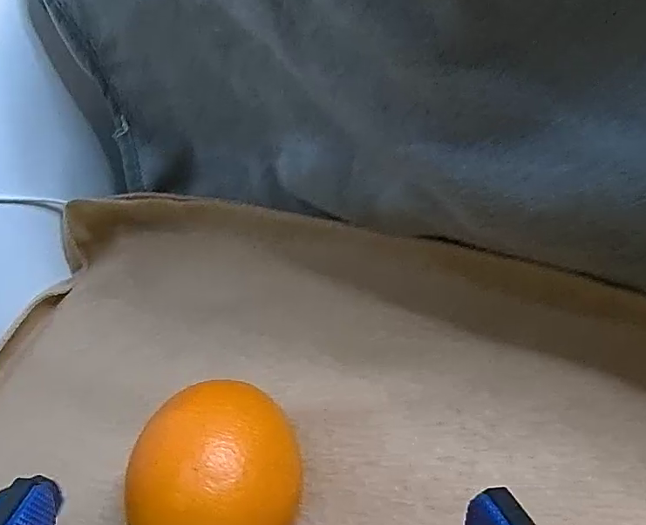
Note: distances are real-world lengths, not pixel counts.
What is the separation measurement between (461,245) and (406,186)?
38 mm

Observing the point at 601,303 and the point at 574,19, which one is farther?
the point at 601,303

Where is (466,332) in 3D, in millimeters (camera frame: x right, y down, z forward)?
(59, 27, 213)

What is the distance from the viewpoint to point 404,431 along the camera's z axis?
19.6 cm

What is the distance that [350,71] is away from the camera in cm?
18.7

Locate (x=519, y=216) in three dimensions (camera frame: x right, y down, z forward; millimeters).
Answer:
(67, -17, 176)

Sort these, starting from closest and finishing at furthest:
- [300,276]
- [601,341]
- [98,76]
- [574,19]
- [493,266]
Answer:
[574,19], [601,341], [493,266], [300,276], [98,76]

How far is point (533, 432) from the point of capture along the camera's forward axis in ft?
0.585

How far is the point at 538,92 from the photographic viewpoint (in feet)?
0.482

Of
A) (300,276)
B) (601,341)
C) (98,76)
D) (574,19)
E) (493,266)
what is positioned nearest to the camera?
(574,19)

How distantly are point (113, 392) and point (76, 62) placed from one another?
20.0 centimetres

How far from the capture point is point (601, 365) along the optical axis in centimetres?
18.4

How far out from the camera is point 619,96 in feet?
0.432

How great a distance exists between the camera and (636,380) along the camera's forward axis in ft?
0.572

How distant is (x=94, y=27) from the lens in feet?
0.857

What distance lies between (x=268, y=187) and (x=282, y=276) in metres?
0.049

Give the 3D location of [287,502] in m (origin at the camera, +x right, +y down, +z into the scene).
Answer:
(-0.011, 0.080, 0.168)

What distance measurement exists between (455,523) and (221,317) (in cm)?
15.2

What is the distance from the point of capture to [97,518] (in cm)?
21.0

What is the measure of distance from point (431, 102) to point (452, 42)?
0.024 m

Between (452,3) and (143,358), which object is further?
(143,358)
